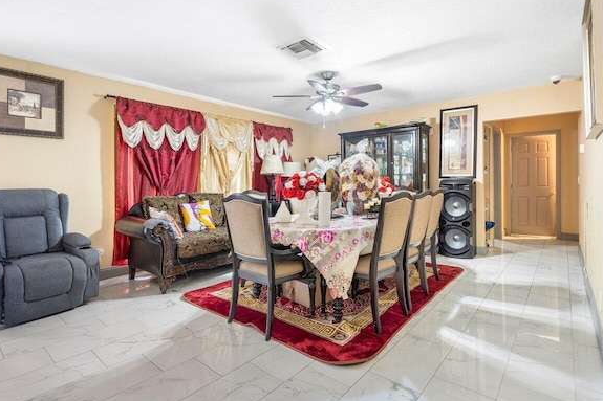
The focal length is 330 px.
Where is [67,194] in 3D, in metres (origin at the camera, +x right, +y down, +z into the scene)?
(-2.56, -0.07, 3.52)

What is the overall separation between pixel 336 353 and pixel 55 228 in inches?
112

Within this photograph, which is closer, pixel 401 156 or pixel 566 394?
pixel 566 394

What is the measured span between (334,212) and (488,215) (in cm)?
356

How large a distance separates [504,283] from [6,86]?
542cm

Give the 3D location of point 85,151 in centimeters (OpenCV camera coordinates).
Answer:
(-246, -56, 365)

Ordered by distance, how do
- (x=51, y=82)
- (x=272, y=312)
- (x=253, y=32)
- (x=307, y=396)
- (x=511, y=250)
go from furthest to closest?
(x=511, y=250)
(x=51, y=82)
(x=253, y=32)
(x=272, y=312)
(x=307, y=396)

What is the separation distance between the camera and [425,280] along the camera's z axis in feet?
10.3

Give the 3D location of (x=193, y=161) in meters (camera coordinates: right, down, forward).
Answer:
(-1.54, -0.56, 4.63)

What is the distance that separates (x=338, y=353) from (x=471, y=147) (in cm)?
404

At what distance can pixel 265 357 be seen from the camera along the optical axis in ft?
6.83

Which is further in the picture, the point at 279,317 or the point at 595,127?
the point at 279,317

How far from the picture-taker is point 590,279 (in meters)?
2.99

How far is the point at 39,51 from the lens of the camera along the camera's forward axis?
300 cm

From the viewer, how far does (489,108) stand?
4743 millimetres

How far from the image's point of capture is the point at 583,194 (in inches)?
157

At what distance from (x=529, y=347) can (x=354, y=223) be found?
1401 millimetres

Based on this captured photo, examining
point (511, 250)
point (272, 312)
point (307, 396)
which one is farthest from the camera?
point (511, 250)

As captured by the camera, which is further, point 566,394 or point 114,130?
point 114,130

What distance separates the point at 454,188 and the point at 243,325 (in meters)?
3.66

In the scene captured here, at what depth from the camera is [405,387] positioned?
179 centimetres

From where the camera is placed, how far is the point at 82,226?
11.9 feet

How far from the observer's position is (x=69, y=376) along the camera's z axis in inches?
73.5
